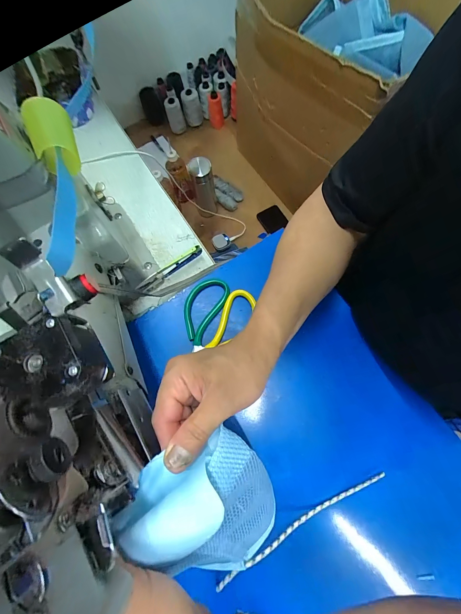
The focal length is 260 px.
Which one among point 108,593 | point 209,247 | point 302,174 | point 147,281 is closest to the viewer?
point 108,593

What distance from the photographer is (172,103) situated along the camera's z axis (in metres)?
0.889

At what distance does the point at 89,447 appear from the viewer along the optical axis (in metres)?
0.196

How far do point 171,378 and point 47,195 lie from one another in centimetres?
20.4

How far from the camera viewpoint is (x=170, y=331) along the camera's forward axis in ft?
1.274

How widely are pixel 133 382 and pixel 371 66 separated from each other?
917 millimetres

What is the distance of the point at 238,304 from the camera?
0.392 m

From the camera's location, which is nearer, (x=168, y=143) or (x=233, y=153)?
(x=233, y=153)

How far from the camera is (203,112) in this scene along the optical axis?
940mm

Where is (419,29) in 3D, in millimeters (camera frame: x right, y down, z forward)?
(463, -679, 626)

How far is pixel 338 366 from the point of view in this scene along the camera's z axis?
40.8 cm

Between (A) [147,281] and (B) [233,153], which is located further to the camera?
(B) [233,153]

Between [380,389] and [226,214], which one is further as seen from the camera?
[226,214]

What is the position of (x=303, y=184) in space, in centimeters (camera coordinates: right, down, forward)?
(22.4, -37.5, 78.5)

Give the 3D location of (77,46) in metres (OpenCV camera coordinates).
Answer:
(-0.347, -0.590, 0.580)

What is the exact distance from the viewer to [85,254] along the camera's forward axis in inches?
11.40

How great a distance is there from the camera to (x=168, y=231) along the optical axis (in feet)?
1.492

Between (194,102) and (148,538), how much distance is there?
1.135m

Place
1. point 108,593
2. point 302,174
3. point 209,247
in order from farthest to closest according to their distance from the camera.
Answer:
point 209,247, point 302,174, point 108,593

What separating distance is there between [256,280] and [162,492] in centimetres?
28.0

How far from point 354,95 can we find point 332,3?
36.6cm

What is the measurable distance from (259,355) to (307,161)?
2.321 feet

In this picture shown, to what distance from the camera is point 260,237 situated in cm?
89.8
